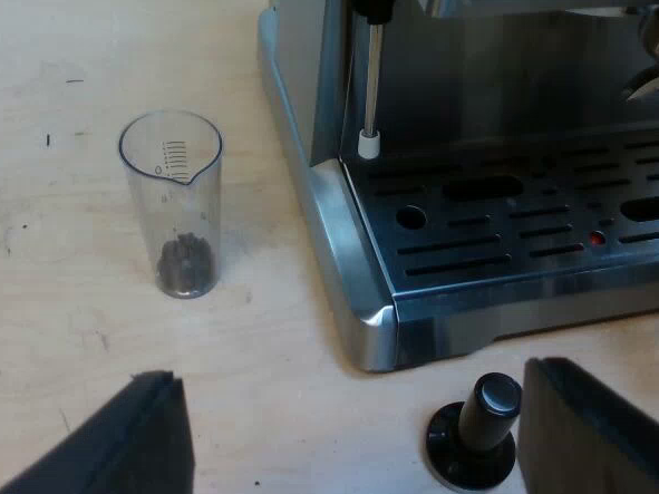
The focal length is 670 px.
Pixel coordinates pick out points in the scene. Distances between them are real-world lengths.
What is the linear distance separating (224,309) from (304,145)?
0.389 feet

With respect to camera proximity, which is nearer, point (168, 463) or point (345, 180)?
point (168, 463)

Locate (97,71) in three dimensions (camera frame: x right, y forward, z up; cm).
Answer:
(-18.7, 55.4, 14.1)

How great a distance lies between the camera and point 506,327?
0.400 meters

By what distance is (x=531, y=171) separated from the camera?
45.0 cm

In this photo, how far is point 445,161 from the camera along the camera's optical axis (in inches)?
17.62

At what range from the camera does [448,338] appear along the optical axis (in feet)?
1.279

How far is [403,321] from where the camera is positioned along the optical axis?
368mm

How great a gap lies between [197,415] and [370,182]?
17.6 centimetres

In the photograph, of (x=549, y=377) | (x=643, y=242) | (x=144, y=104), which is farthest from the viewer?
(x=144, y=104)

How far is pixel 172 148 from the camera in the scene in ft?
1.254

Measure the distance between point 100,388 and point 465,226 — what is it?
0.765 ft

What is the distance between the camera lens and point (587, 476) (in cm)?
9.1

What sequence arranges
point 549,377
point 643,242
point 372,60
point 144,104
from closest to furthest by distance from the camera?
1. point 549,377
2. point 372,60
3. point 643,242
4. point 144,104

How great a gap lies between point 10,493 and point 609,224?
16.12 inches

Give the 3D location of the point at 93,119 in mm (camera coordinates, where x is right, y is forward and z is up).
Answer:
(-179, 519, 96)

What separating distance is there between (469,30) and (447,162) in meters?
0.090

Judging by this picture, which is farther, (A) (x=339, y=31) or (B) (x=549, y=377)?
(A) (x=339, y=31)

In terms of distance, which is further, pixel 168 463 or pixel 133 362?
pixel 133 362

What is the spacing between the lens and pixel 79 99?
0.531 metres

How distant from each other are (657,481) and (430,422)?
0.314m

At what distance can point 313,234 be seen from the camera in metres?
0.436

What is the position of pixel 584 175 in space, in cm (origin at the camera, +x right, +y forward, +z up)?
(17.0, 45.3, 4.7)
